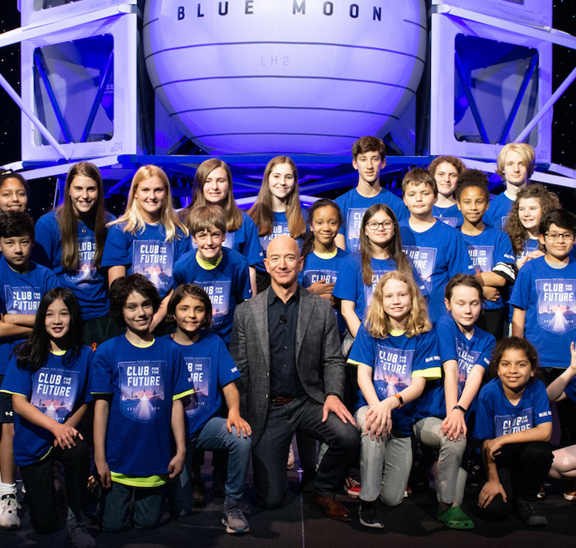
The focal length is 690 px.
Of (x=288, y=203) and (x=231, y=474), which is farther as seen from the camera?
(x=288, y=203)

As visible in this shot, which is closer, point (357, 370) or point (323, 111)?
point (357, 370)

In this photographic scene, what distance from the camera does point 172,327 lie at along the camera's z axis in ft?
10.6

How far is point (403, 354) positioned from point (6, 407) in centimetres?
175

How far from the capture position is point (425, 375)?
2.97m

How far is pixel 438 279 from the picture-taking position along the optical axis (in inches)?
133

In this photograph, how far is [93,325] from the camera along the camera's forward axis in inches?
130

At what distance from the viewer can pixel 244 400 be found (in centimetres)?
314

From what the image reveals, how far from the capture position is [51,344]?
2871 mm

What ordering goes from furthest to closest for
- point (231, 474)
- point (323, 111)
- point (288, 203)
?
point (323, 111)
point (288, 203)
point (231, 474)

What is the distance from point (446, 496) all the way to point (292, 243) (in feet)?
4.10

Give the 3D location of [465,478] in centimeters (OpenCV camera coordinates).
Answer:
(74, 85, 287)

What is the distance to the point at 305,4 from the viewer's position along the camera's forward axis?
496 centimetres

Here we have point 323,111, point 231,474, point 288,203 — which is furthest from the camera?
point 323,111

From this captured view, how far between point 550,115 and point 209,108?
9.77 feet

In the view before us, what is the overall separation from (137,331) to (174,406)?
353mm

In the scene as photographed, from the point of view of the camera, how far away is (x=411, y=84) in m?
5.61

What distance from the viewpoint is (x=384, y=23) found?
17.0 ft

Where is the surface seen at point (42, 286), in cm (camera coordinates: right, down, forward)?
(-113, 6, 316)

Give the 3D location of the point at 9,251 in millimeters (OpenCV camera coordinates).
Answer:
(-1255, -100, 3092)

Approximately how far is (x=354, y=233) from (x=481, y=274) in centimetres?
71

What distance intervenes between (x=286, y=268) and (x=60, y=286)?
1118mm

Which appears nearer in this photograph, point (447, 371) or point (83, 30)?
point (447, 371)
